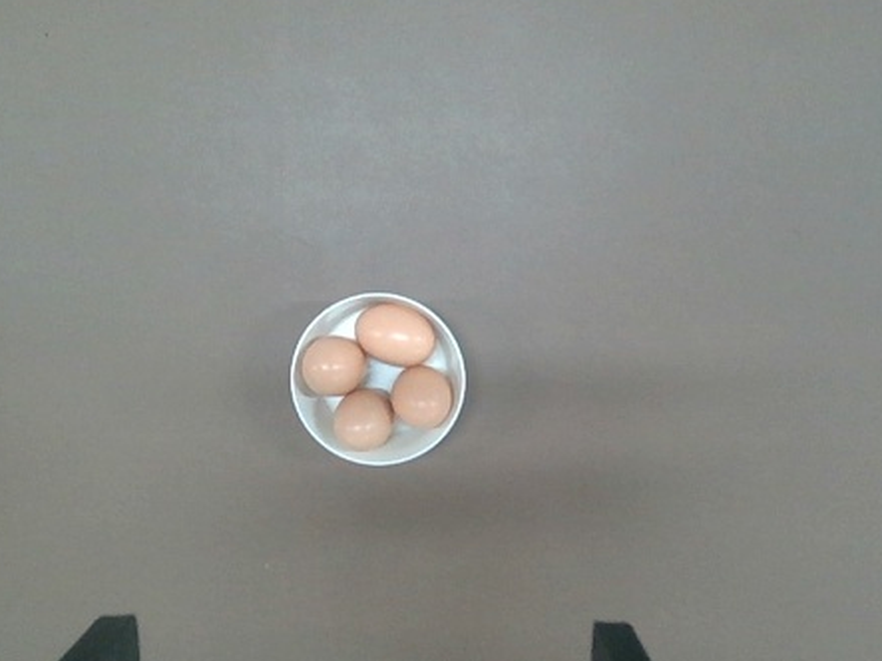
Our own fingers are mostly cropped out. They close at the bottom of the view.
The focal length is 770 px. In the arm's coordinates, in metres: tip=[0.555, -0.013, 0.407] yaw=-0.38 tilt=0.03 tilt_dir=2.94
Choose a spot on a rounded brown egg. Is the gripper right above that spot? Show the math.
Rounded brown egg: pixel (421, 391)
Going straight down, the gripper lands at: (416, 381)
Error right in the image: about 0.004 m
Error up in the image: about -0.006 m
Image right, in the arm's axes = (cos(yaw), sin(yaw)) = (cos(-0.38), sin(-0.38)) = (0.929, -0.371)
Image up, in the arm's axes = (-sin(yaw), cos(yaw)) = (0.371, 0.929)
Move = error right * image right + error up * image up = 0.004 * (0.929, -0.371) + (-0.006) * (0.371, 0.929) = (0.001, -0.007) m
New position = tip + move = (0.555, -0.013) + (0.001, -0.007) = (0.556, -0.020) m
Distance to move = sqrt(0.001^2 + (-0.007)^2) = 0.007 m
Lined up (within 0.02 m)? 0.007 < 0.02, so yes
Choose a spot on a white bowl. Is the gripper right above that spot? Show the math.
White bowl: pixel (335, 321)
Going straight down, the gripper lands at: (416, 381)
Error right in the image: about -0.058 m
Error up in the image: about 0.040 m
Image right, in the arm's axes = (cos(yaw), sin(yaw)) = (cos(-0.38), sin(-0.38)) = (0.929, -0.371)
Image up, in the arm's axes = (-sin(yaw), cos(yaw)) = (0.371, 0.929)
Move = error right * image right + error up * image up = -0.058 * (0.929, -0.371) + 0.040 * (0.371, 0.929) = (-0.039, 0.059) m
New position = tip + move = (0.555, -0.013) + (-0.039, 0.059) = (0.516, 0.046) m
Distance to move = sqrt((-0.039)^2 + 0.059^2) = 0.071 m
Lined up (within 0.02 m)? 0.071 >= 0.02, so no
